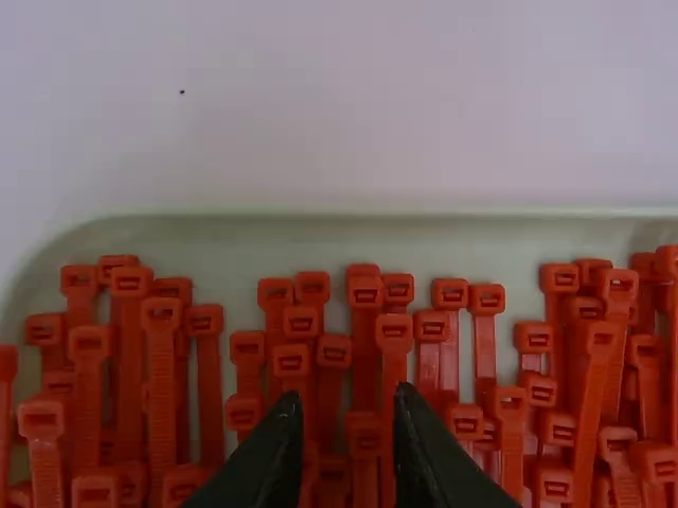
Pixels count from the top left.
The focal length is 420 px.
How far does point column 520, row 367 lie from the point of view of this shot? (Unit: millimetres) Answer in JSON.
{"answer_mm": 114}
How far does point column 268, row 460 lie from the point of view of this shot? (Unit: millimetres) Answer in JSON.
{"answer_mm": 62}
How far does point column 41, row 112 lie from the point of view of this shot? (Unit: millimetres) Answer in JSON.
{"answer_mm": 123}
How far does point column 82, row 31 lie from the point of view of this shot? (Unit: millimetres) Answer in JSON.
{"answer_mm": 126}
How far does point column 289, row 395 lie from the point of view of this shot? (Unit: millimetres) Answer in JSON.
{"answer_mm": 86}
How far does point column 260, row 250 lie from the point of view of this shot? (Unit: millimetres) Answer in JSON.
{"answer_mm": 116}
